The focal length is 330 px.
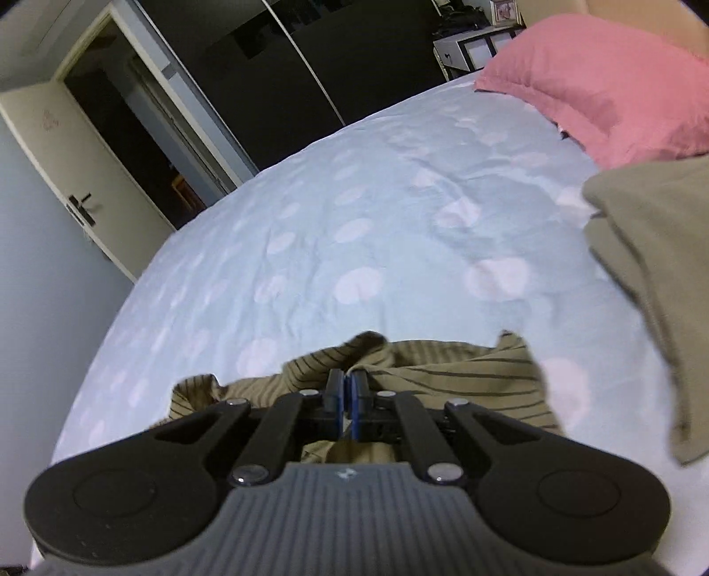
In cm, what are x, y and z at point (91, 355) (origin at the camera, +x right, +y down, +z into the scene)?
(-143.5, 31.9, 139.9)

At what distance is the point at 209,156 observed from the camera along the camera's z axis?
283.5 centimetres

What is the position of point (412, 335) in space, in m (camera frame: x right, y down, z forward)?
(0.063, 0.038, 0.327)

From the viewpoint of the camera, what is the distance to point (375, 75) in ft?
5.008

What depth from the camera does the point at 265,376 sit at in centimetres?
38.9

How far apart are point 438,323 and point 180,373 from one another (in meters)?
0.424

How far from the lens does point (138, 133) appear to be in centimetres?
243.1

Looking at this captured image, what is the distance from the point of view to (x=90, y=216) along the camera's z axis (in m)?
1.470

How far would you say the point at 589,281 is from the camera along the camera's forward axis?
0.256m

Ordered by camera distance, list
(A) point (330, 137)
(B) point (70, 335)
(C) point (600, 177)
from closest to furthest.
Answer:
1. (C) point (600, 177)
2. (A) point (330, 137)
3. (B) point (70, 335)

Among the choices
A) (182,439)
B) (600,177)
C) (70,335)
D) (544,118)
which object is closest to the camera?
(182,439)

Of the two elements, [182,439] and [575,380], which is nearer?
[182,439]

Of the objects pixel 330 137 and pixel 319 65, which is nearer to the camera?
pixel 330 137

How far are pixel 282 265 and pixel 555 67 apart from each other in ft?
2.169

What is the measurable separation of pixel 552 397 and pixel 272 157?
206.4 centimetres

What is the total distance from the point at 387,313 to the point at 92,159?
2.355 meters

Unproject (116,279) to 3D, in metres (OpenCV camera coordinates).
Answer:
(-1.452, -0.114, 1.683)

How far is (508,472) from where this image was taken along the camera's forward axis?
5.3cm

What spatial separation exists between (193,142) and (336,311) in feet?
10.363

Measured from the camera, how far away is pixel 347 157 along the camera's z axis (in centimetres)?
81.0

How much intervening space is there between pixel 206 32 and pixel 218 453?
224.5 centimetres

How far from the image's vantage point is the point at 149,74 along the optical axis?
7.231 feet
